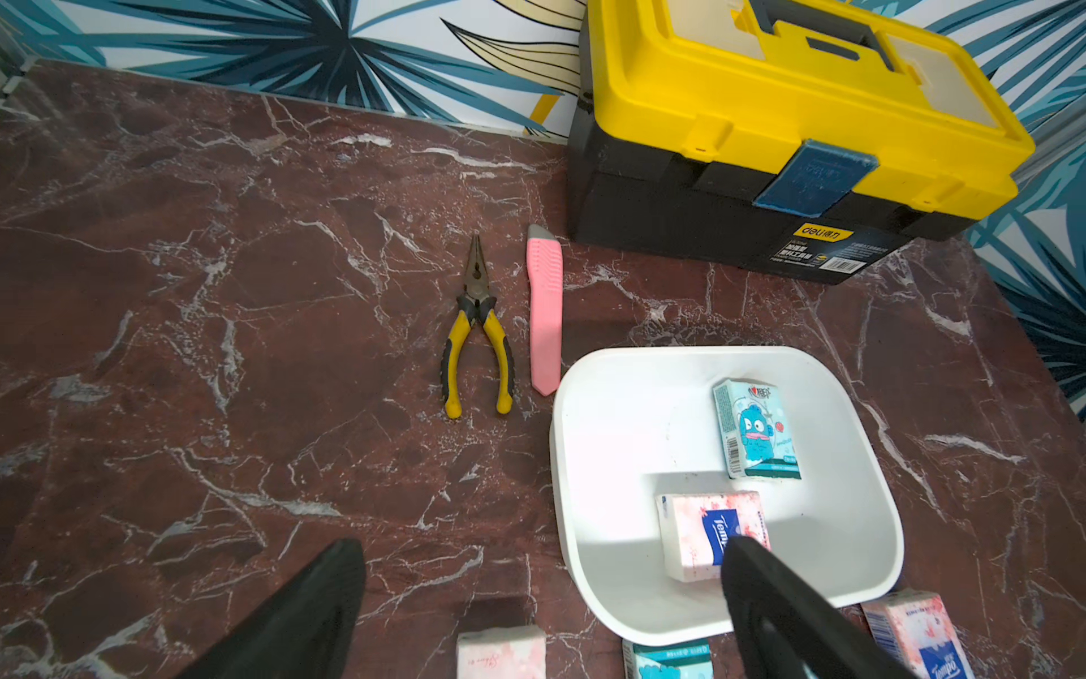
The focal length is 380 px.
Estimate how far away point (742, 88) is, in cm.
24.9
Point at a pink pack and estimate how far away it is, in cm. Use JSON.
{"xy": [700, 529], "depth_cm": 26.8}
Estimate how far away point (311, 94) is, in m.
0.41
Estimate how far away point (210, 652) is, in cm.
6.1
